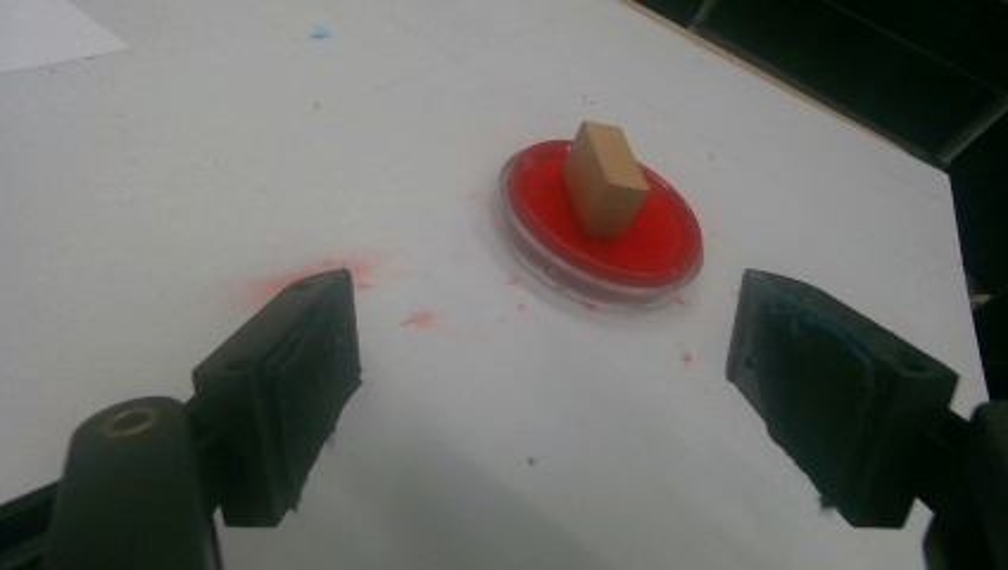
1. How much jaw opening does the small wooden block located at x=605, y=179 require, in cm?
2.5 centimetres
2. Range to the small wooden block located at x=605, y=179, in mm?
160 millimetres
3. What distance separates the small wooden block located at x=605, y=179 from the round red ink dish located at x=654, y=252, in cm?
3.5 centimetres
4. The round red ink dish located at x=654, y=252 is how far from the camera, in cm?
17.8 centimetres
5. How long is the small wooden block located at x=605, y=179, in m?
0.040 metres
